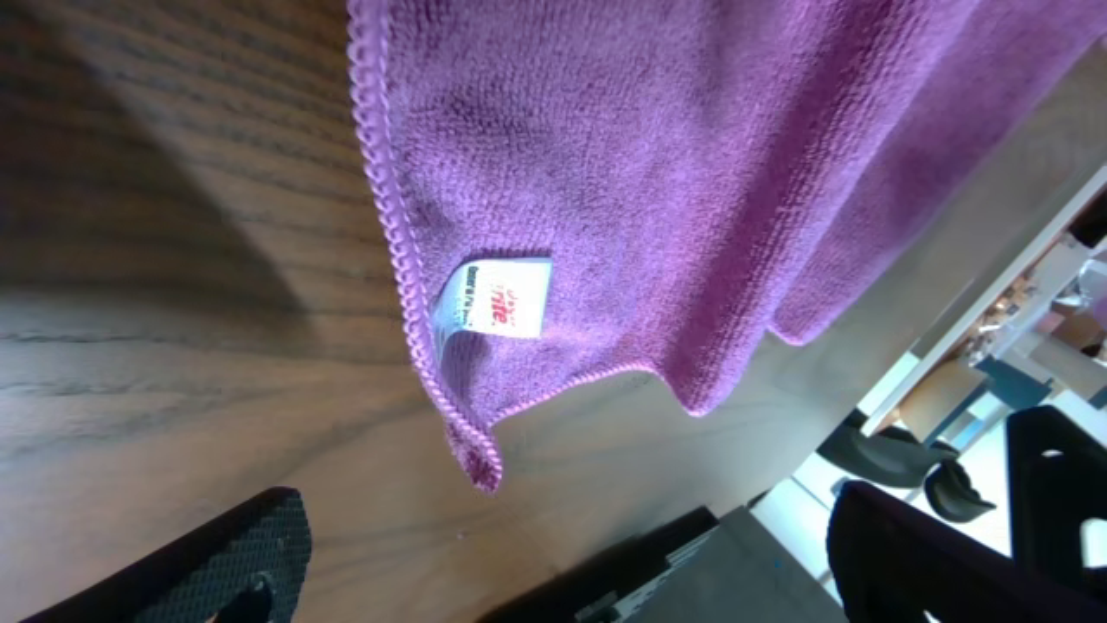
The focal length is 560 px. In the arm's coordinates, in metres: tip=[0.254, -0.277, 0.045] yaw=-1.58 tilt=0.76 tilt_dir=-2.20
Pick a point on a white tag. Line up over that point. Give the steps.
White tag: at (490, 303)
Where the gripper would land: (445, 372)
Error right in the picture ≈ 0.018 m
Error up in the picture ≈ -0.003 m
Picture right, in the arm's axes = (cos(yaw), sin(yaw)) = (cos(-1.58), sin(-1.58)) = (-0.009, -1.000)
Picture up, in the arm's axes = (-sin(yaw), cos(yaw)) = (1.000, -0.009)
Move = error right × picture right + error up × picture up = 0.018 × (-0.009, -1.000) + (-0.003) × (1.000, -0.009) = (-0.003, -0.018) m
Target = tip + move = (0.254, -0.277) + (-0.003, -0.018) = (0.251, -0.295) m
Length of the move = √((-0.003)² + (-0.018)²) = 0.018 m
Already lined up (within 0.02 m)? 0.018 < 0.02, so yes
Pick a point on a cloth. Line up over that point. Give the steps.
Cloth: at (710, 147)
Where the gripper would land: (445, 372)
Error right in the picture ≈ 0.088 m
Error up in the picture ≈ 0.011 m
Picture right, in the arm's axes = (cos(yaw), sin(yaw)) = (cos(-1.58), sin(-1.58)) = (-0.009, -1.000)
Picture up, in the arm's axes = (-sin(yaw), cos(yaw)) = (1.000, -0.009)
Move = error right × picture right + error up × picture up = 0.088 × (-0.009, -1.000) + 0.011 × (1.000, -0.009) = (0.010, -0.088) m
Target = tip + move = (0.254, -0.277) + (0.010, -0.088) = (0.264, -0.365) m
Length of the move = √(0.010² + (-0.088)²) = 0.089 m
Already lined up (within 0.02 m)? 0.089 ≥ 0.02, so no
